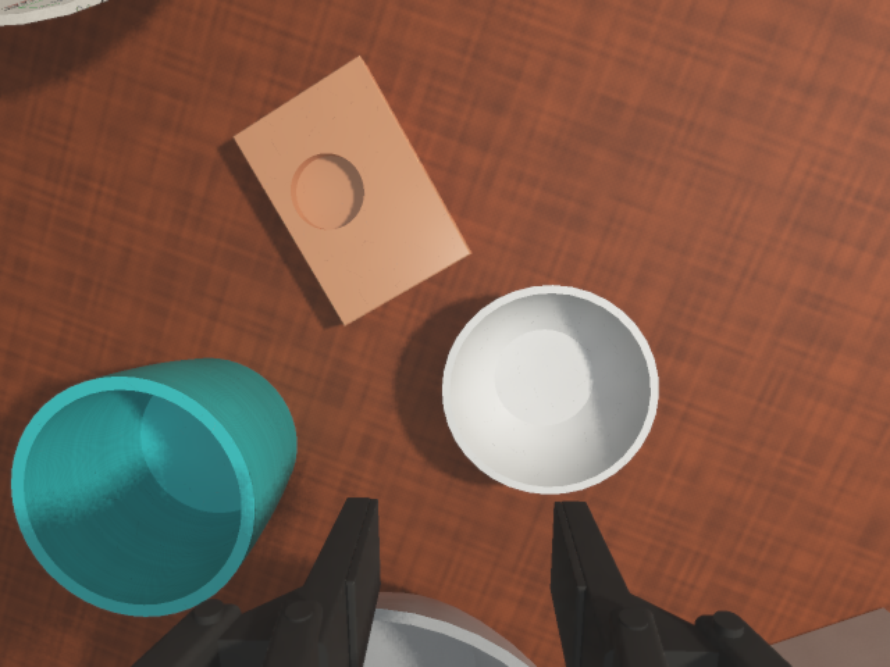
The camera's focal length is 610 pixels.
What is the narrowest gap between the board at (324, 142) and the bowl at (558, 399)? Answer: 0.02 metres
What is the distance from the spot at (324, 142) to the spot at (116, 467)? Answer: 0.17 metres
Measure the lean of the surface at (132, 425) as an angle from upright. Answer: 8°
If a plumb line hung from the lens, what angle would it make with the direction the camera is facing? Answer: 10°
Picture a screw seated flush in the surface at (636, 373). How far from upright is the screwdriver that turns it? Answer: 66°
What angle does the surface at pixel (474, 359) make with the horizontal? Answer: 53°
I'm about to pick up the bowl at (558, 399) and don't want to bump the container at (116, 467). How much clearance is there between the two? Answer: 0.07 metres
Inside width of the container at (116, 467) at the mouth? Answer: 0.08 metres
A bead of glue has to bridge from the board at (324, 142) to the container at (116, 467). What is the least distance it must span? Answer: 0.04 metres
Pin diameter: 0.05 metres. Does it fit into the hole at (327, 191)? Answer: No
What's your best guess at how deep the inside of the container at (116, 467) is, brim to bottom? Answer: 0.06 metres
